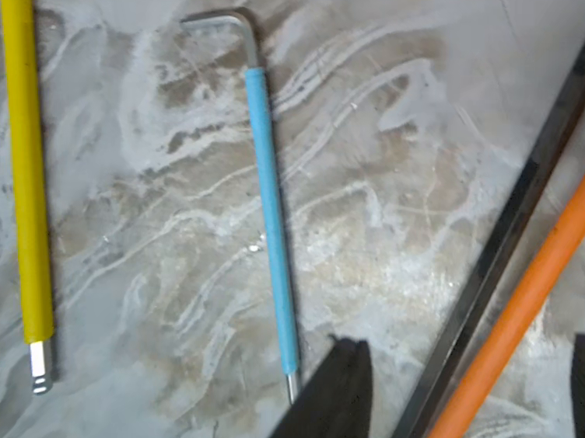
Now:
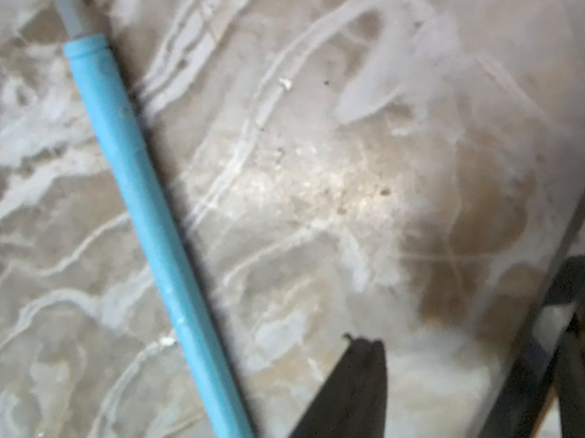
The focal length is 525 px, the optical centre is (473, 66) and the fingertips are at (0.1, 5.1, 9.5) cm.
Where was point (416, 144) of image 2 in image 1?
[417, 146]
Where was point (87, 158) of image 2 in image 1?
[234, 132]
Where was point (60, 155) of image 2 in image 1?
[218, 129]
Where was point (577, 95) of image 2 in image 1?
[501, 131]
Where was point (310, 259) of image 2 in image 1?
[349, 204]
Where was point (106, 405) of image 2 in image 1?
[204, 288]
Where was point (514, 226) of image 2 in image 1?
[461, 197]
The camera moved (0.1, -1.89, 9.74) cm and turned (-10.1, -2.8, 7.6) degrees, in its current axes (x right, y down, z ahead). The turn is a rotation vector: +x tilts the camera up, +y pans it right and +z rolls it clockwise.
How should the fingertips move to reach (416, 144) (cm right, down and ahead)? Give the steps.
Same point in image 1: (417, 146)
Lens distortion: small
Without the rotation = (417, 146) rotated by (10.1, 2.8, -7.6) degrees = (448, 58)
Shift in y = 58 - 144 = -86 px
Pixels from centre = 58 - 66 = -8 px
Depth = (focal length * move down - pixels from centre * move ahead) / shift = (525 * (-1.89) - (-8) * 9.74) / (-86) = (-992.25 - (-77.92)) / (-86) = -914.33 / (-86) = 10.6 cm
Right of the camera = (x - centre x) * depth / focal length = (416 - 473) * 10.6 / 525 = -1.2 cm
Down from the camera = (y - centre y) * depth / focal length = (144 - 66) * 10.6 / 525 = 1.6 cm
From the fingertips = (right, down, depth) - fingertips = (-1.2, 1.6, 10.6) - (0.1, 5.1, 9.5) = (-1.3, -3.5, 1.1) cm
Would the fingertips close on that exact spot? no
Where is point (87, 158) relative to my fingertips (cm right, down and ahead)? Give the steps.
Same point in image 1: (234, 132)
Lens distortion: small
Without the rotation = (234, 132) rotated by (10.1, 2.8, -7.6) degrees = (271, 67)
Shift in x = 271 - 87 = 184 px
Pixels from centre = 271 - 473 = -202 px
Depth = (focal length * move right - pixels from centre * move ahead) / shift = (525 * 0.1 - (-202) * 9.74) / 184 = (52.5 - (-1967.48)) / 184 = 2019.98 / 184 = 11.0 cm
Right of the camera = (x - centre x) * depth / focal length = (87 - 473) * 11.0 / 525 = -8.1 cm
Down from the camera = (y - centre y) * depth / focal length = (158 - 66) * 11.0 / 525 = 1.9 cm
From the fingertips = (right, down, depth) - fingertips = (-8.1, 1.9, 11.0) - (0.1, 5.1, 9.5) = (-8.2, -3.2, 1.5) cm
Would the fingertips close on that exact spot? no
